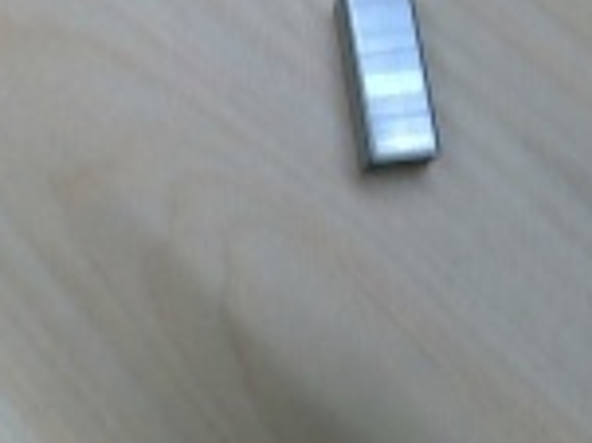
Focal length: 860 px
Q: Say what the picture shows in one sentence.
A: A shiny, silvery rectangular block lies on a pale wood-grained surface.
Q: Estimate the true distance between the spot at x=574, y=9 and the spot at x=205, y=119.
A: 2.9 in
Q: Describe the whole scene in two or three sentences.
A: The blurry photo looks down on a light, wood-grained surface that fills nearly the whole view. Near the top, right of centre, is a silvery oblong object with lighter and darker bands across its top, and it is cut off by the upper edge. The rest of the surface is bare, with soft shadows and no gripper fingers in sight.
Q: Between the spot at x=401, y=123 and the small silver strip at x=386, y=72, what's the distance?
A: 0.4 in
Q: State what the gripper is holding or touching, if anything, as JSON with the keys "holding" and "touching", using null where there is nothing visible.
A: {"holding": null, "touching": null}
